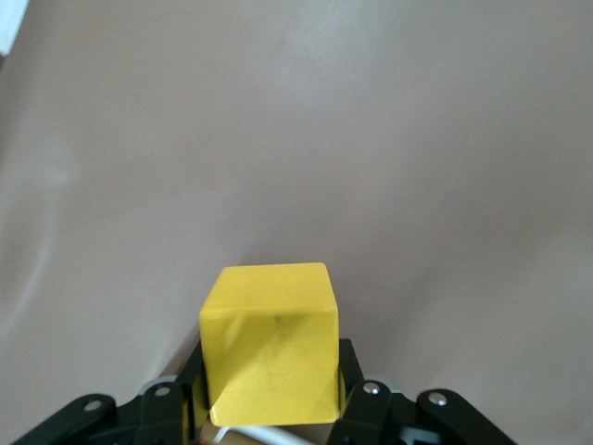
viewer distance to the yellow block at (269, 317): 12.5 cm
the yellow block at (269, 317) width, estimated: 4.8 cm
